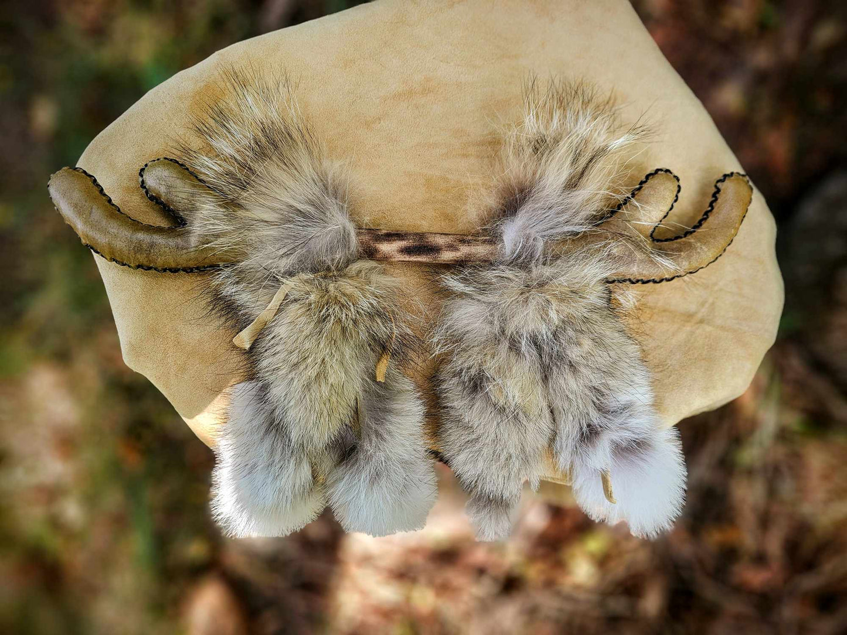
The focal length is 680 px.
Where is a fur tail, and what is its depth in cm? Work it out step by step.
Position in the image: (491, 392)
Opposite edges: (489, 268), (496, 537)
Size in the image = √((496 − 489)² + (537 − 268)²) = 269 px
Physical size ≈ 18.2 cm
Depth = focal length × physical size / size in the image = 680 × 18.2 / 269 = 46.0 cm
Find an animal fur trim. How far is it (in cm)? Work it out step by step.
Position in the image: (308, 334)
Opposite edges: (247, 77), (348, 528)
Size in the image = √((348 − 247)² + (528 − 77)²) = 462 px
Physical size ≈ 30.6 cm
Depth = focal length × physical size / size in the image = 680 × 30.6 / 462 = 45.0 cm
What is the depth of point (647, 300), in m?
0.52
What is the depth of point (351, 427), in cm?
45.3
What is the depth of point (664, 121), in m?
0.52
